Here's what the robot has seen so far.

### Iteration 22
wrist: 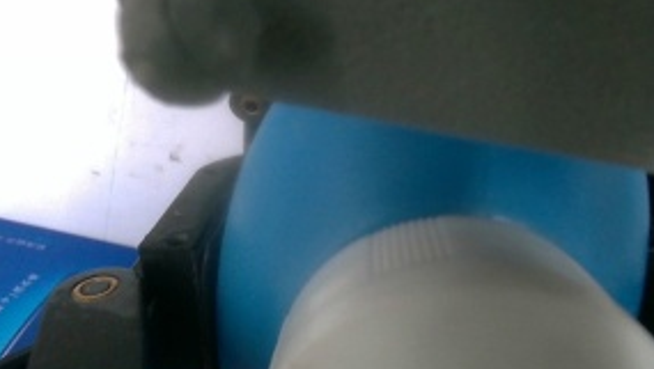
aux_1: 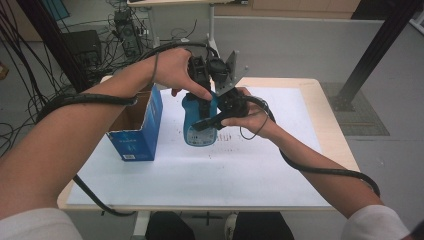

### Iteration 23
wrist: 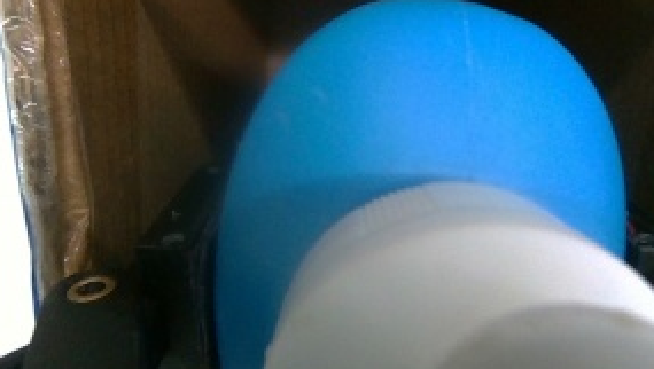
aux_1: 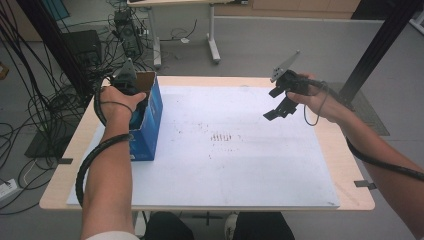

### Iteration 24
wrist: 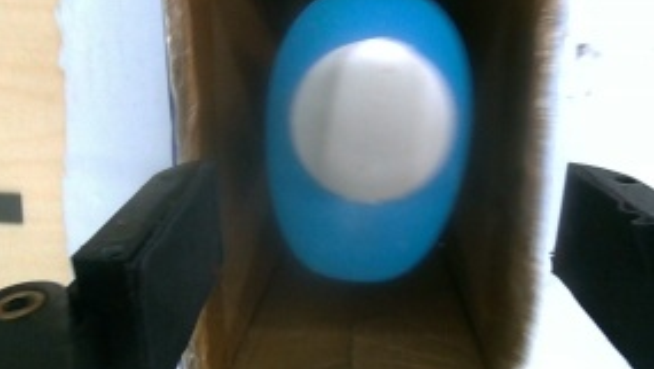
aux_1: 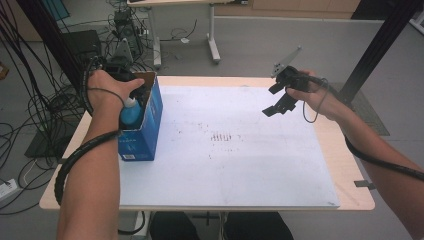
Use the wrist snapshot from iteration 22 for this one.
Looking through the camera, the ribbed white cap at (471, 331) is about 5.4 cm away.
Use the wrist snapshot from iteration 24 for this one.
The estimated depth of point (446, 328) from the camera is 17.2 cm.
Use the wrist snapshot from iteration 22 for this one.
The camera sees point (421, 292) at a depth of 6.0 cm.
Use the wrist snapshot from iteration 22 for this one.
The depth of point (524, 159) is 7.7 cm.
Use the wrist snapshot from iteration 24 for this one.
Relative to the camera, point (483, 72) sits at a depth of 17.2 cm.
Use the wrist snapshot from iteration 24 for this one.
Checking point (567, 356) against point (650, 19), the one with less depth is point (650, 19).
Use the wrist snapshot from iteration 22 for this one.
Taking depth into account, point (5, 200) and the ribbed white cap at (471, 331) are 40.0 cm apart.
